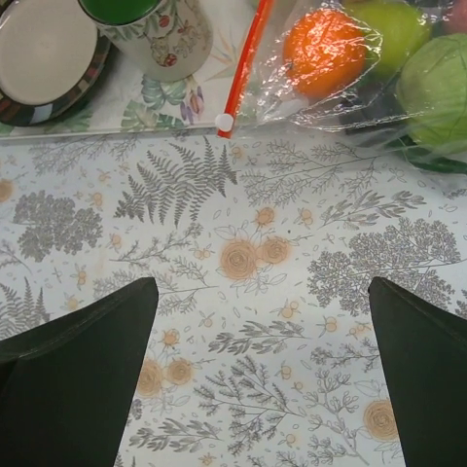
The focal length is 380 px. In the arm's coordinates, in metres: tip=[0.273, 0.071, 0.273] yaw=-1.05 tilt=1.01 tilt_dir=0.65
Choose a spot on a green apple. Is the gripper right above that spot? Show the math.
Green apple: at (397, 26)
Spot straight below the gripper: (316, 285)
Gap right in the picture ≈ 0.082 m
Gap up in the picture ≈ 0.229 m
Picture right, in the arm's axes = (cos(yaw), sin(yaw)) = (cos(-1.05), sin(-1.05)) = (0.498, -0.867)
Picture up, in the arm's axes = (-sin(yaw), cos(yaw)) = (0.867, 0.498)
Move = gap right × picture right + gap up × picture up = 0.082 × (0.498, -0.867) + 0.229 × (0.867, 0.498) = (0.239, 0.043) m
Target = tip + move = (0.273, 0.071) + (0.239, 0.043) = (0.512, 0.114) m
Distance to move = √(0.239² + 0.043²) = 0.243 m
Lined up (within 0.02 m)? 0.243 ≥ 0.02, so no
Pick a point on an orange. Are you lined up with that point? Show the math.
Orange: at (324, 46)
Spot straight below the gripper: (316, 285)
Gap right in the picture ≈ 0.018 m
Gap up in the picture ≈ 0.212 m
Picture right, in the arm's axes = (cos(yaw), sin(yaw)) = (cos(-1.05), sin(-1.05)) = (0.498, -0.867)
Picture up, in the arm's axes = (-sin(yaw), cos(yaw)) = (0.867, 0.498)
Move = gap right × picture right + gap up × picture up = 0.018 × (0.498, -0.867) + 0.212 × (0.867, 0.498) = (0.193, 0.090) m
Target = tip + move = (0.273, 0.071) + (0.193, 0.090) = (0.466, 0.161) m
Distance to move = √(0.193² + 0.090²) = 0.213 m
Lined up (within 0.02 m)? 0.213 ≥ 0.02, so no
